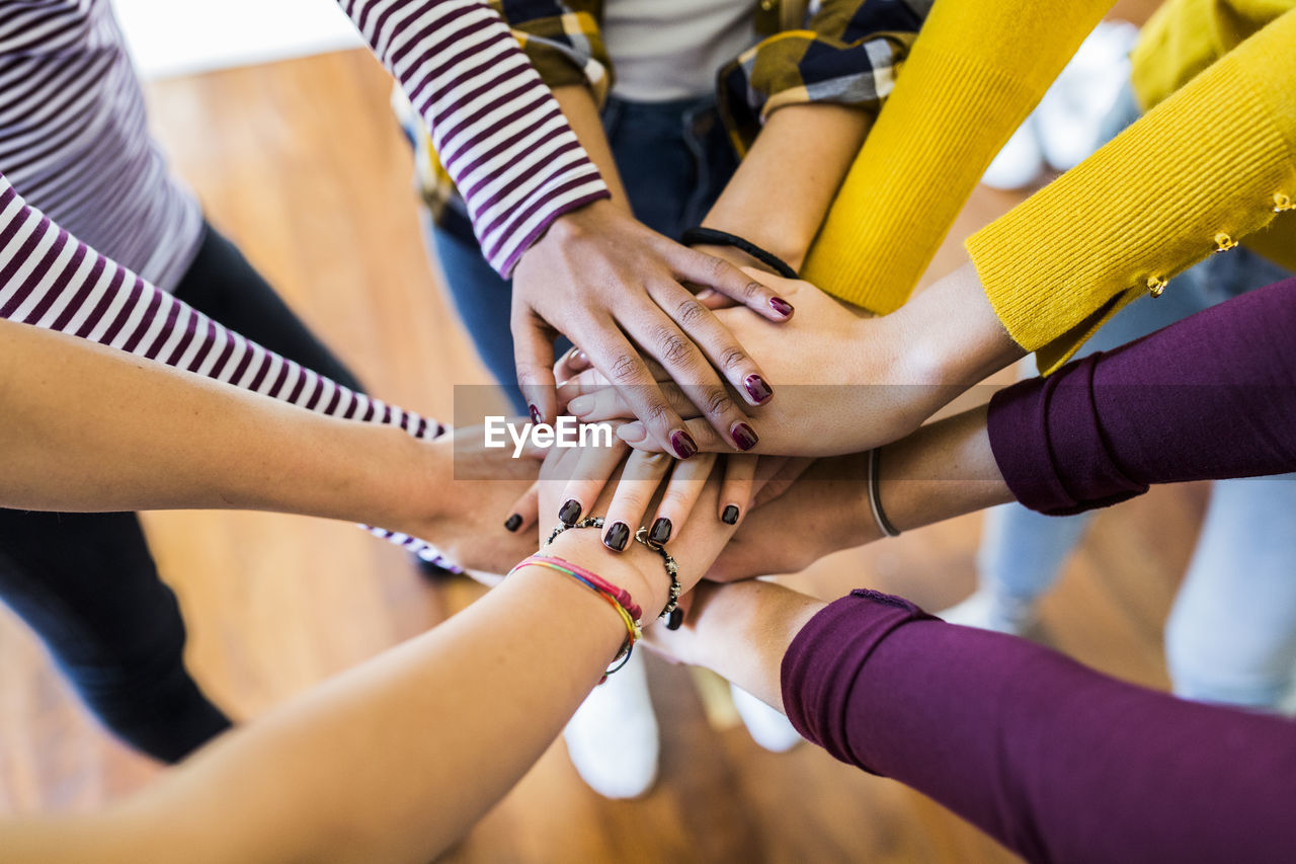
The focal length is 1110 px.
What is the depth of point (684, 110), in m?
0.718
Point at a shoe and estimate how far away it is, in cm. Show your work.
Location: (1083, 96)
Edge pixels: (1049, 164), (1123, 21)
Span in pixels = √((1123 − 1049)² + (164 − 21)²) = 161 px
Real span ≈ 19.7 cm
Distance = focal length × real span / span in pixels = 1110 × 19.7 / 161 = 135.8 cm
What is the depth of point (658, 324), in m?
0.598
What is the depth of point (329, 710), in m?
0.411
